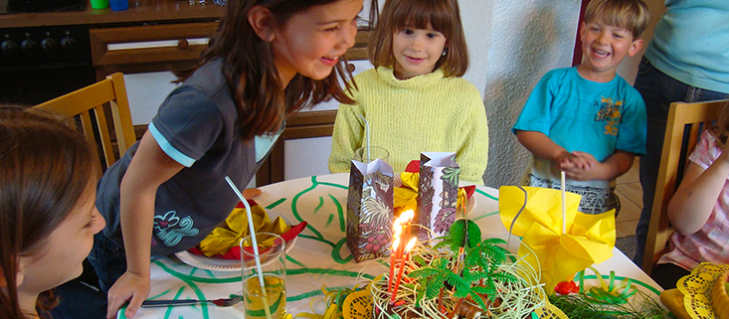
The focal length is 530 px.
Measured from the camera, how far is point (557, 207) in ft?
2.97

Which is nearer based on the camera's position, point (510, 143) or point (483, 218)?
point (483, 218)

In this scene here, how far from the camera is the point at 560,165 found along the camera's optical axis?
163 cm

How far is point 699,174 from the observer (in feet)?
4.00

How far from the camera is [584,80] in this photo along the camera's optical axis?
1.69 meters

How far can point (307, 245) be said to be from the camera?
991 millimetres

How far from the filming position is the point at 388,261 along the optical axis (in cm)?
94

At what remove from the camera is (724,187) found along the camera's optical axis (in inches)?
47.9

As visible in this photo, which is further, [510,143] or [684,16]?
[510,143]

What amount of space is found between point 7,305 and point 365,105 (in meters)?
1.12

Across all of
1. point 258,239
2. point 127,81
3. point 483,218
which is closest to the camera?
point 258,239

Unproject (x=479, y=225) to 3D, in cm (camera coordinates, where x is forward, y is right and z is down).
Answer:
(107, 23, 13)

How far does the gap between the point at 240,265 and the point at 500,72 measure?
1.42 meters

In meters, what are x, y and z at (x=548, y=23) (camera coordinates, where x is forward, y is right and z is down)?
(1.93, 0.67, -0.49)

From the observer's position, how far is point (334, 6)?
0.81 metres

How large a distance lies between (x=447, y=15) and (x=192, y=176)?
0.84 meters

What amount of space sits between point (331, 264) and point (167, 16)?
57.3 inches

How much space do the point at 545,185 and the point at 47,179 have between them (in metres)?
1.49

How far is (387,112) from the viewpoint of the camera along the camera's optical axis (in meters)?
1.59

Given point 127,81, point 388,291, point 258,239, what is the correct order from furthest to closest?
point 127,81 > point 258,239 > point 388,291

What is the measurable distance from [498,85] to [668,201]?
0.88m

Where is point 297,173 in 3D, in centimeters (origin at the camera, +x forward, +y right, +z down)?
(243, -30, 6)

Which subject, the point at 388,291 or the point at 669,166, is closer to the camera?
the point at 388,291
